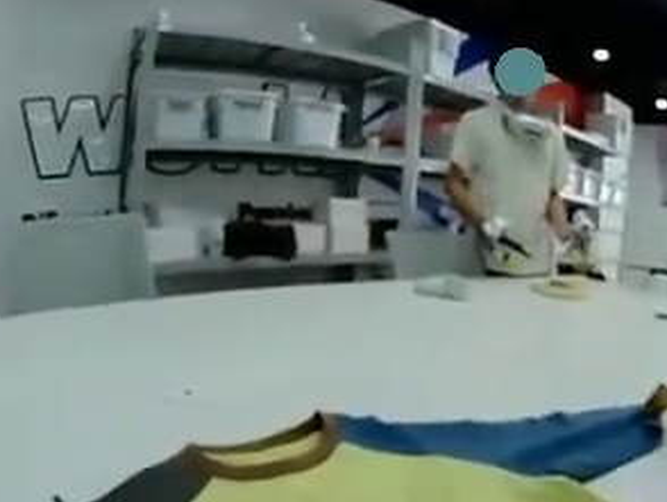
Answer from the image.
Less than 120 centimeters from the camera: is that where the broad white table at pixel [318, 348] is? Yes
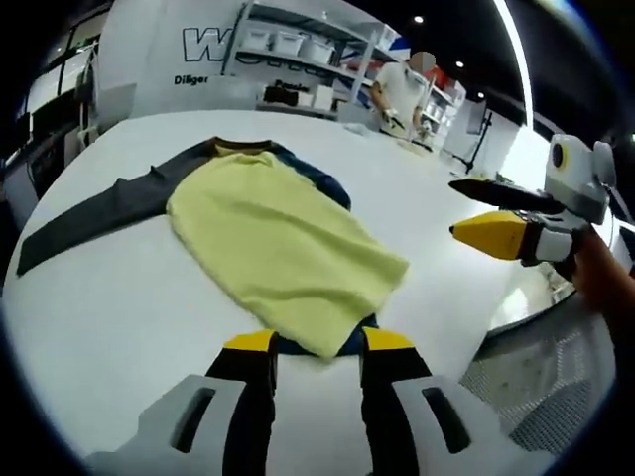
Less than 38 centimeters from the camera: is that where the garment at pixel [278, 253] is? Yes
